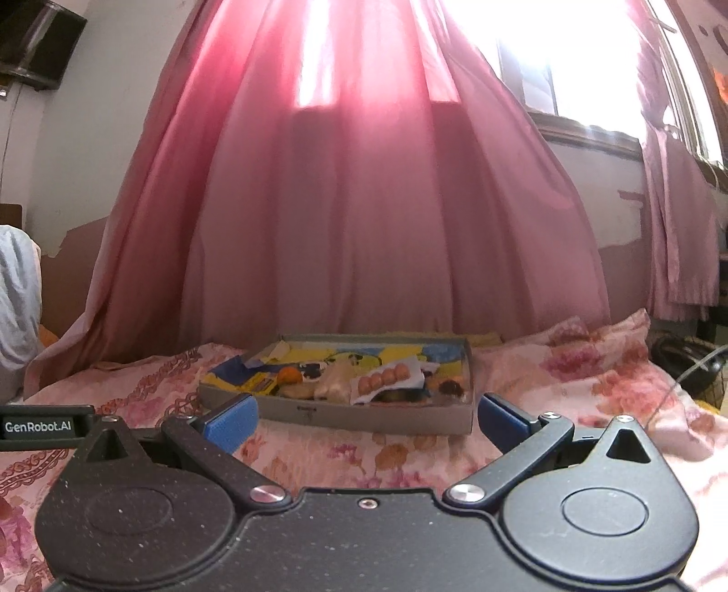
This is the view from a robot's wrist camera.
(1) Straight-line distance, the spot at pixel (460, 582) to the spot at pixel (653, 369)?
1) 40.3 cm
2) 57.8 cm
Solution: 2
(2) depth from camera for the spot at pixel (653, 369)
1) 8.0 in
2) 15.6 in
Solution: 2
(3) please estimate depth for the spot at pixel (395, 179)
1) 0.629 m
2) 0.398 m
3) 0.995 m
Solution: 1
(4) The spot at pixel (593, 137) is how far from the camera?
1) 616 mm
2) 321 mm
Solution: 1
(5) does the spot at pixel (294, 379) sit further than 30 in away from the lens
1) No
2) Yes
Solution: 1
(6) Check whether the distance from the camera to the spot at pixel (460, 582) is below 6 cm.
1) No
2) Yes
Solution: 2
